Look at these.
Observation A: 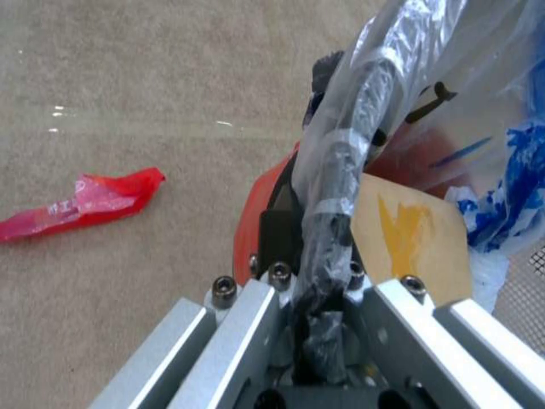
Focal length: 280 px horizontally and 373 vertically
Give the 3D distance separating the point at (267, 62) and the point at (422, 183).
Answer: 545 mm
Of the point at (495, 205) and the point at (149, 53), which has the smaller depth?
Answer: The point at (495, 205)
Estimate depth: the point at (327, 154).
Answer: 104 mm
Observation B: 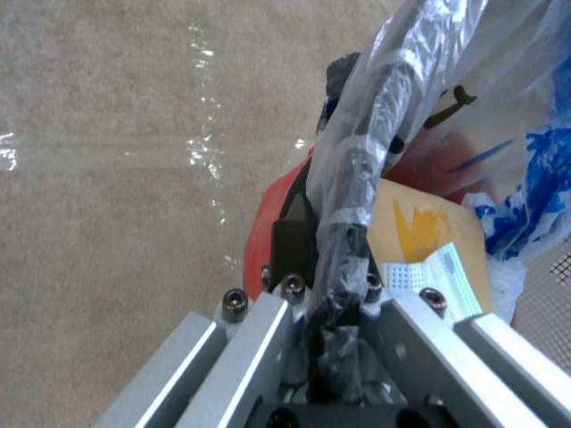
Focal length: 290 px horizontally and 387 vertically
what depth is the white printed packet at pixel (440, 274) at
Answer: 178 mm
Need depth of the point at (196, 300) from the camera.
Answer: 408 mm
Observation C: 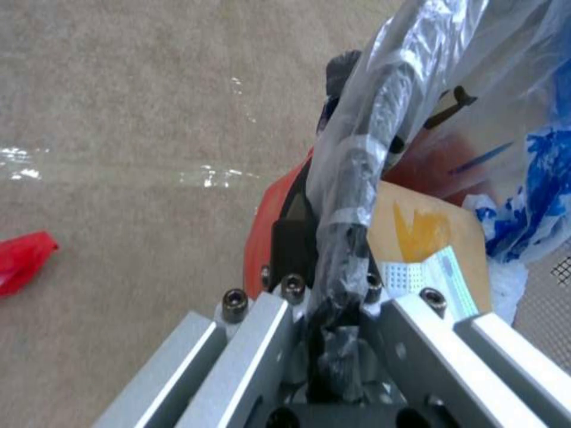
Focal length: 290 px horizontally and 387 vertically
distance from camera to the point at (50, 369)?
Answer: 340 mm
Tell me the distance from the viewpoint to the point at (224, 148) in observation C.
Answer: 554 mm
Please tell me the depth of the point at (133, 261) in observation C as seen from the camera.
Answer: 419 mm
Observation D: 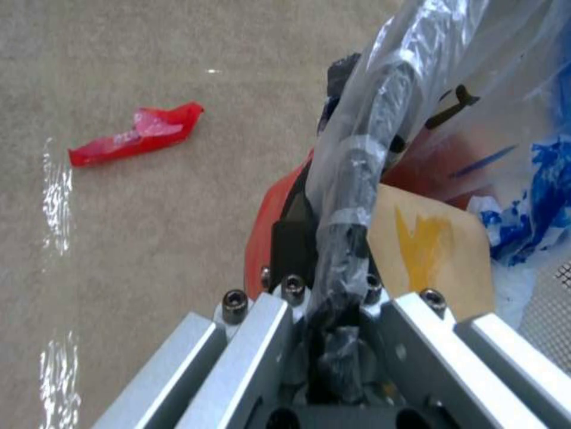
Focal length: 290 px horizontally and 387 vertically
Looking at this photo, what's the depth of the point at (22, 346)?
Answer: 375 mm
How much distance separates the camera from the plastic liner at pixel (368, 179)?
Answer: 98 mm
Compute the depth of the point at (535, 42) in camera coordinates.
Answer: 157 mm
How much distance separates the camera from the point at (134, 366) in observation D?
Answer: 405 mm
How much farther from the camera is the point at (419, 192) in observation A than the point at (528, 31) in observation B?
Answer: 37 mm
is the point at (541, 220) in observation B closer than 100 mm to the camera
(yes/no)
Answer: No
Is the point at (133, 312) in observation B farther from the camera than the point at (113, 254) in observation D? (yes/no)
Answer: No
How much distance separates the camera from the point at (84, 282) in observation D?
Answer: 425 mm
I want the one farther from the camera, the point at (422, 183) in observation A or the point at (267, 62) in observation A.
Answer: The point at (267, 62) in observation A
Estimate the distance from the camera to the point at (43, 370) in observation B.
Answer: 322 mm
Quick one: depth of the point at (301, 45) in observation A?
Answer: 755 mm
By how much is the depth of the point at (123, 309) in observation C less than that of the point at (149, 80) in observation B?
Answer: 85 mm
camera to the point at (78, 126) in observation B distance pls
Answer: 411 mm
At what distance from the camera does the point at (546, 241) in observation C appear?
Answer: 184 mm
